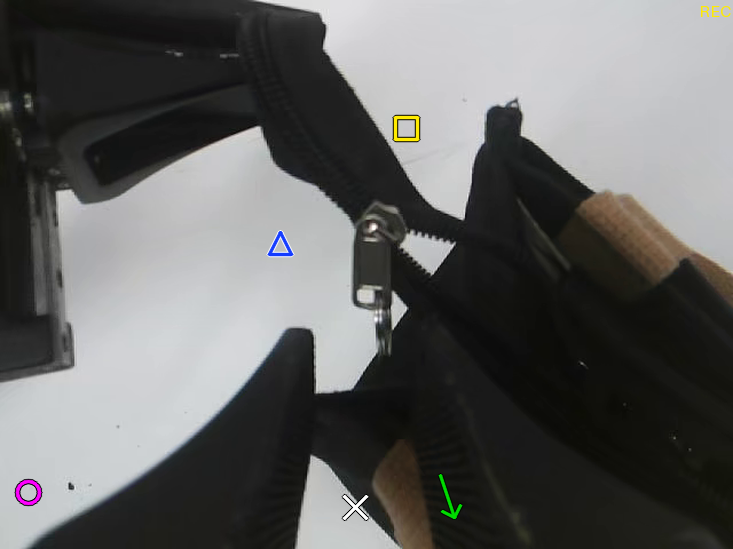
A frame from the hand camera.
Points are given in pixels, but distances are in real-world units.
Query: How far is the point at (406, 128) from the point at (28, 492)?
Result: 31.8 cm
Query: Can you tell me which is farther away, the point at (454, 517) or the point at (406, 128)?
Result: the point at (406, 128)
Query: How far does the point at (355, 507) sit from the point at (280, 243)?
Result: 15.7 cm
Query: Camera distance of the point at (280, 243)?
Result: 35.0 cm
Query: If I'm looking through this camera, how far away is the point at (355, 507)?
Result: 29.6 cm
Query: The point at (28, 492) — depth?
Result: 33.6 cm
